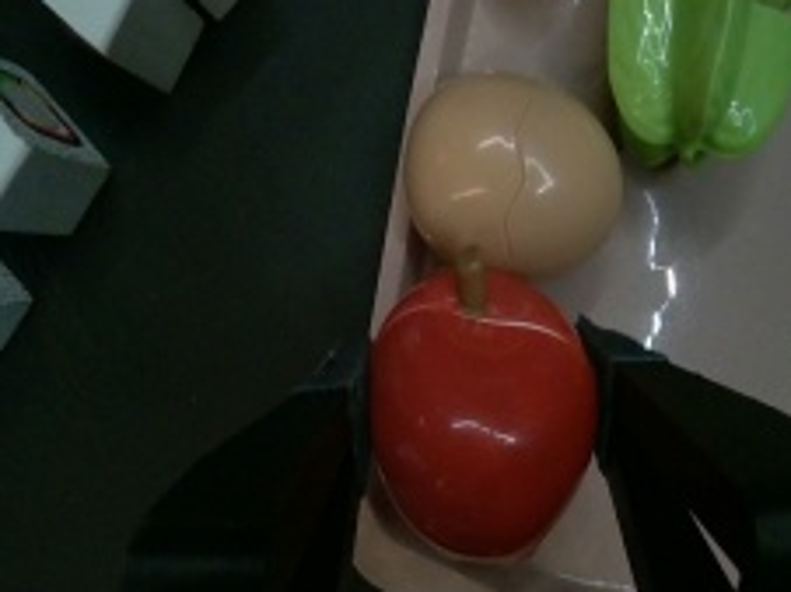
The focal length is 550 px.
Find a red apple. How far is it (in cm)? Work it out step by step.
Position in the image: (484, 425)
Endpoints: (372, 415), (596, 415)
Apparent span = 596 - 372 = 224 px
Physical span ~ 4.9 cm
Distance from the camera = focal length * physical span / apparent span = 550 * 4.9 / 224 = 12.0 cm
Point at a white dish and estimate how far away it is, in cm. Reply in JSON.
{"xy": [764, 278], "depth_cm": 18.2}
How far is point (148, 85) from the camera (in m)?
0.187
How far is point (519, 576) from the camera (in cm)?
18.2
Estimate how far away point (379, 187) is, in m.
0.185
